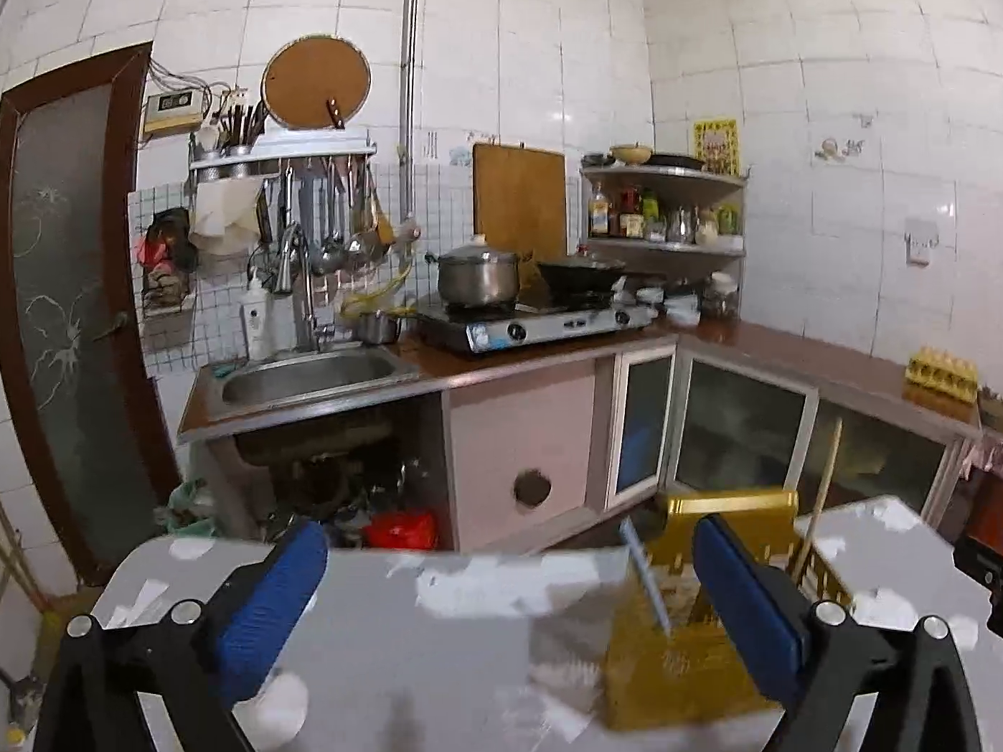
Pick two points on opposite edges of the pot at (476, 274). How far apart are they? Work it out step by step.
True span ≈ 24.9 cm
Edges: (438, 290), (519, 261)
Span in the image = sqrt((519 - 438)^2 + (290 - 261)^2) = 86 px
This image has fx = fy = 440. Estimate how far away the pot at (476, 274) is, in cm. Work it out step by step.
Depth = focal length * true span / span in the image = 440 * 24.9 / 86 = 127.4 cm
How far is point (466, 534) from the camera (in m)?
1.25
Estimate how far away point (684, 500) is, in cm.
26.9
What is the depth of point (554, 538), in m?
1.42
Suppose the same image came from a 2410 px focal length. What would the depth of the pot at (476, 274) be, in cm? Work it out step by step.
Depth = focal length * true span / span in the image = 2410 * 24.9 / 86 = 697.8 cm
